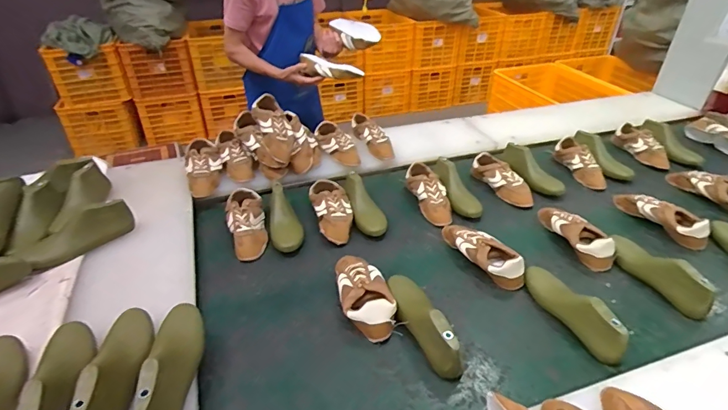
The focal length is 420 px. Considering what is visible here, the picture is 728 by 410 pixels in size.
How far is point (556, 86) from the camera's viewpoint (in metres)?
2.33

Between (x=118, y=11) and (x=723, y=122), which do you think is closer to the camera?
(x=723, y=122)

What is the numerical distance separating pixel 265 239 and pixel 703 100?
1836mm

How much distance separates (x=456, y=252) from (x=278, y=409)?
0.55 m

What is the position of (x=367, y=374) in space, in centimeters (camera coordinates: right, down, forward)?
(0.7, 31.3, 78.7)

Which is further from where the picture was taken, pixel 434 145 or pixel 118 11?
pixel 118 11

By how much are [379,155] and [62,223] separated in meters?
0.87

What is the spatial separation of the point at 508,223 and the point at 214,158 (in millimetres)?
865

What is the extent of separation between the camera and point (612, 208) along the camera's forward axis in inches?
49.56

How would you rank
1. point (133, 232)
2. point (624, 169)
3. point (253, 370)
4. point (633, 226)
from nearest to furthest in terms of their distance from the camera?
point (253, 370), point (133, 232), point (633, 226), point (624, 169)

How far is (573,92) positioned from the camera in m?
2.32

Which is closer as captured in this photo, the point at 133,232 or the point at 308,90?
the point at 133,232

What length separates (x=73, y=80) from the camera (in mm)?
2283

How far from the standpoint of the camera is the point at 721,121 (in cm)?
158.3

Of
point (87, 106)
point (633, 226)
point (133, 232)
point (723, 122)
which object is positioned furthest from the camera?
point (87, 106)

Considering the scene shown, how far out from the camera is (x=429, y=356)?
2.598ft

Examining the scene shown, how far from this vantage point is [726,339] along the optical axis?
2.671ft

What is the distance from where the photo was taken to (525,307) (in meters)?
0.93

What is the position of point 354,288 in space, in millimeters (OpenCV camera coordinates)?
(-19, 177, 896)

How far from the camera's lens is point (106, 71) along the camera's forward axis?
91.58 inches

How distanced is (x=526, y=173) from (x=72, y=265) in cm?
124.8

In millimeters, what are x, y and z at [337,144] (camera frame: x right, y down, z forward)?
(-84, -192, 1360)

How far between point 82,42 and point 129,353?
207.3 centimetres
